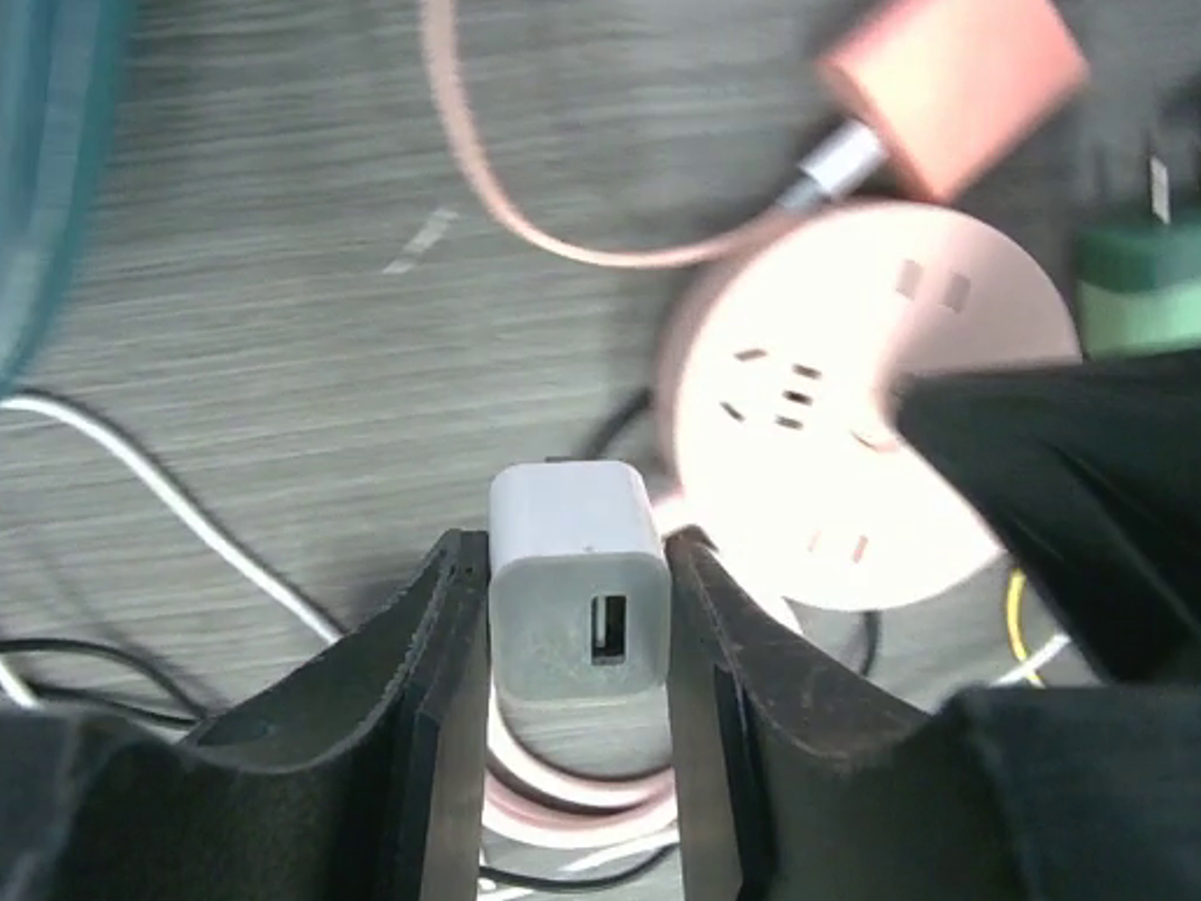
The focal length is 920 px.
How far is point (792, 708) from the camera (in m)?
0.078
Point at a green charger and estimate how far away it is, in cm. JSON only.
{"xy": [1195, 275], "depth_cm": 21.4}
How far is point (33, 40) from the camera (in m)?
0.133
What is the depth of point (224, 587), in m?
0.254
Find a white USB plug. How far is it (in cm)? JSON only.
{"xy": [580, 578], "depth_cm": 12.9}
